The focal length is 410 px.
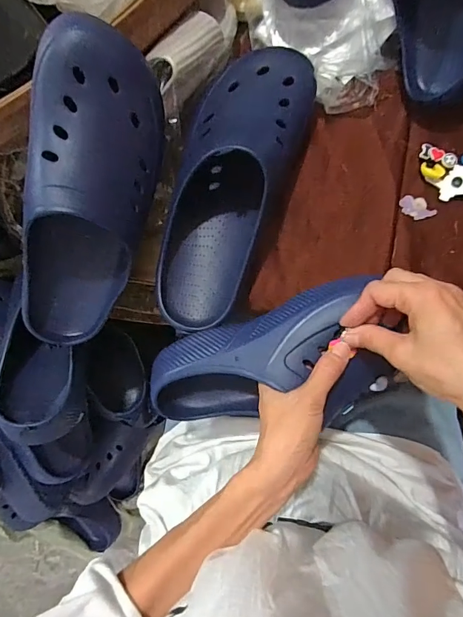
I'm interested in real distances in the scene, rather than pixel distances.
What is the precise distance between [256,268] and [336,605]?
299mm

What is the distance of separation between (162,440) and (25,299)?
10.92 inches

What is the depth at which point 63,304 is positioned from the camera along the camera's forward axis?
0.446 metres

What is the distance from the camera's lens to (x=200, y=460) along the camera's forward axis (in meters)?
0.505

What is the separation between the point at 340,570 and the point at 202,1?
0.535 m

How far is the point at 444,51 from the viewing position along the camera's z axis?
415mm

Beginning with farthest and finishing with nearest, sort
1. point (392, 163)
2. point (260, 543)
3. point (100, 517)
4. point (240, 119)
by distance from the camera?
point (100, 517) → point (392, 163) → point (240, 119) → point (260, 543)

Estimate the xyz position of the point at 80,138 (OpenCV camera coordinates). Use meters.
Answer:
(-0.126, -0.141, 0.343)

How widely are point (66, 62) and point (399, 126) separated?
1.135 ft

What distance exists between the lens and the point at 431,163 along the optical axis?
446mm

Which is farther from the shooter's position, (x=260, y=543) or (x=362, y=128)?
(x=362, y=128)

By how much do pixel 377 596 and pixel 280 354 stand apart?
0.178 m

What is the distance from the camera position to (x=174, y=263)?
17.18 inches

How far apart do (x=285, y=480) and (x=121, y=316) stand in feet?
1.026

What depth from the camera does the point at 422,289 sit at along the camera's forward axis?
28.9 cm

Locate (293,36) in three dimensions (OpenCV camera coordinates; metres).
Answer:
(0.068, -0.301, 0.458)

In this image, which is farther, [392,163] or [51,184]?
[392,163]

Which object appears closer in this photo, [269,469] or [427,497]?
[269,469]

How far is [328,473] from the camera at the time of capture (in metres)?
0.454

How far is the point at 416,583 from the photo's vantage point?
0.257m

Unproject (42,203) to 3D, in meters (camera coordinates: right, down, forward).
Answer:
(-0.157, -0.088, 0.344)

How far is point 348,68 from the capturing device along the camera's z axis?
42.1cm

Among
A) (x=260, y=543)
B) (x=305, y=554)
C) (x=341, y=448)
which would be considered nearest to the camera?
(x=260, y=543)
